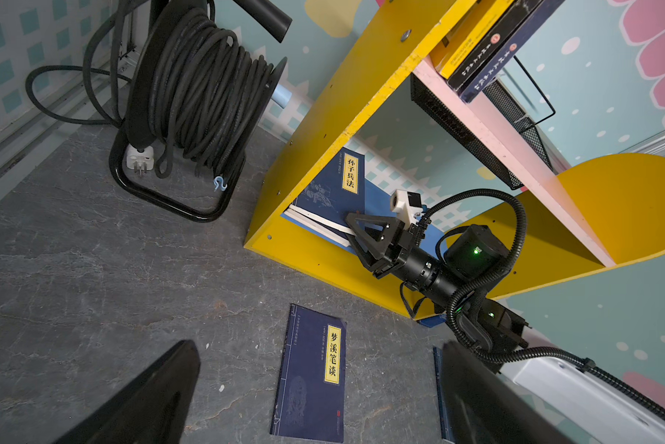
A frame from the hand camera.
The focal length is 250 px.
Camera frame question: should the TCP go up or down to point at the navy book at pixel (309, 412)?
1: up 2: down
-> 2: down
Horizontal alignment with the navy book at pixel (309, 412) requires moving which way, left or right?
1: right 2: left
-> 2: left
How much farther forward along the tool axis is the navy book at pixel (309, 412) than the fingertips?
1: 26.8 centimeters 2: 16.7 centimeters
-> 2: 16.7 centimeters
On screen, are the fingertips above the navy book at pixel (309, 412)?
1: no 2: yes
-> 2: yes
